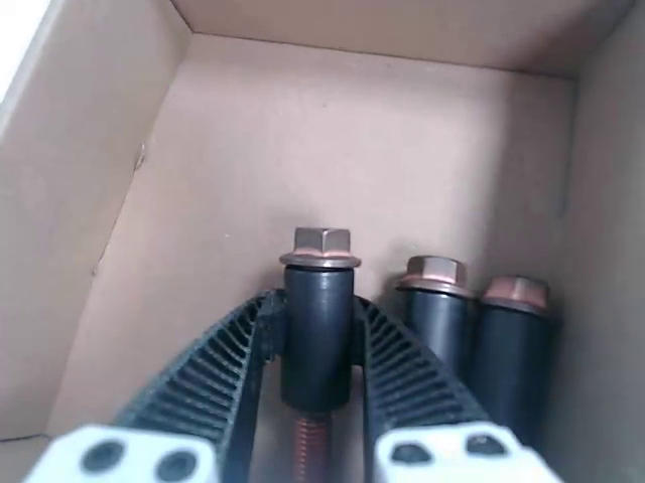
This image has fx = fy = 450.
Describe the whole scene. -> A gripper with two ridged dark fingers is holding a hex-headed bolt with a dark sleeve inside an open cardboard box. Two more similar bolts stand close together on the right, near the side of the box. The rest of the box floor that can be seen is mostly bare.
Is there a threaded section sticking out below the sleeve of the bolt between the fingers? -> Yes, a reddish threaded section sticks out below its sleeve.
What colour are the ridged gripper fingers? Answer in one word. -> Black
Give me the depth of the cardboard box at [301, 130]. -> 158 millimetres
